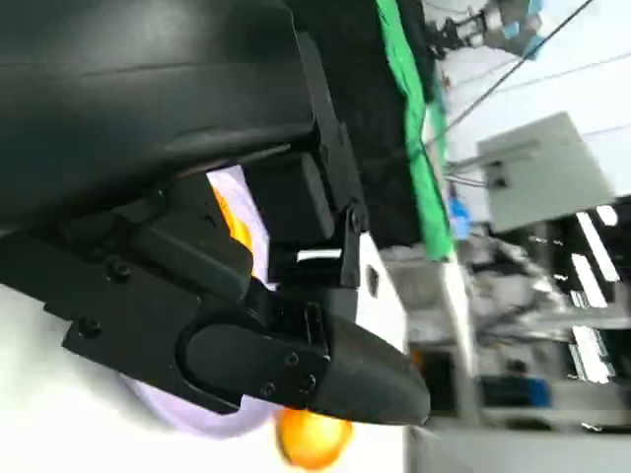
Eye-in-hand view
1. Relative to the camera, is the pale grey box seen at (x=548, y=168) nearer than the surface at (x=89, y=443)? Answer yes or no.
No
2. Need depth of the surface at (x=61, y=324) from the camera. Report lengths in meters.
0.185 meters
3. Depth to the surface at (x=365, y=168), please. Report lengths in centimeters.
87.4 centimeters
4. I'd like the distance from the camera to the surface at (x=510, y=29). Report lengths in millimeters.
1223 millimeters
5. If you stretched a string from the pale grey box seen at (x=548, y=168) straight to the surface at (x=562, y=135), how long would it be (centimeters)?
17.5 centimeters
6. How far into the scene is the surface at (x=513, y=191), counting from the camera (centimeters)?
148.1 centimeters
